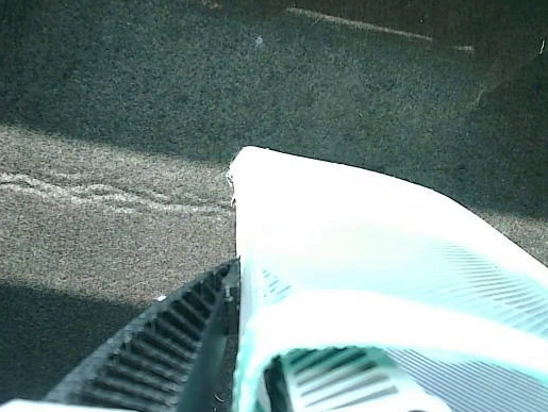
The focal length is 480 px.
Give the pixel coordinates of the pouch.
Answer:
(374,257)

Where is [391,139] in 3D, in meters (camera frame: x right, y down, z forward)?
(0.067, -0.038, 0.274)

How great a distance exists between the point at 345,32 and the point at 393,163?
7.8 centimetres

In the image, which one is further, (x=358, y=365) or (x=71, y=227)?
(x=71, y=227)

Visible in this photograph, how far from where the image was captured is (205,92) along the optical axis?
260 mm

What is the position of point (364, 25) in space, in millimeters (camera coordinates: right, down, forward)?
(51, -101, 269)

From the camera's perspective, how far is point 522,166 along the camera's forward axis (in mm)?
284

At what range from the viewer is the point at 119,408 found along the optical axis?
0.08 m

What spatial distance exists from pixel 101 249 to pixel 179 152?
2.56 inches

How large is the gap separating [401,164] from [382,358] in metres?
0.20

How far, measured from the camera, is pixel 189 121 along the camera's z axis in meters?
0.26

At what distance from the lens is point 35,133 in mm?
249

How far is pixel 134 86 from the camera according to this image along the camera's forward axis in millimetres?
254

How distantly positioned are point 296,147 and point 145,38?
9.8 centimetres

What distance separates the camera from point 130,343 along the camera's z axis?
0.10m

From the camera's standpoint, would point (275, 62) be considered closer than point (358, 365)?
No

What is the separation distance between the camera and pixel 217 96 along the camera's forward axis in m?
0.26

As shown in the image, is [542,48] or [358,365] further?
[542,48]
